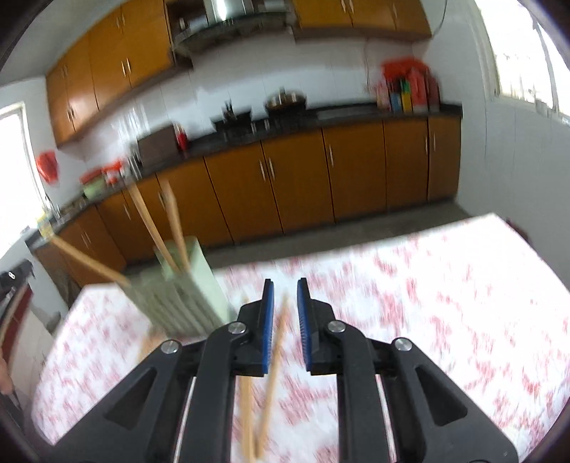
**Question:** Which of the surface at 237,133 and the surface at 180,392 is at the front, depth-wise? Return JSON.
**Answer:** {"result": "surface at 180,392"}

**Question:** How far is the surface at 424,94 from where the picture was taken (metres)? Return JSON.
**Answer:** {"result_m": 1.18}

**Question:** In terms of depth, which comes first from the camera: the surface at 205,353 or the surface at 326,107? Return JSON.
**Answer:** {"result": "surface at 205,353"}

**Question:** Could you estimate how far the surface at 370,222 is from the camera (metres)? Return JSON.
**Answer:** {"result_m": 1.55}

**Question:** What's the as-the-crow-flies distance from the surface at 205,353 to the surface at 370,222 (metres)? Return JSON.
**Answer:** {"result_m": 1.63}

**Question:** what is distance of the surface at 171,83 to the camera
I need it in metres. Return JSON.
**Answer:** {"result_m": 1.41}

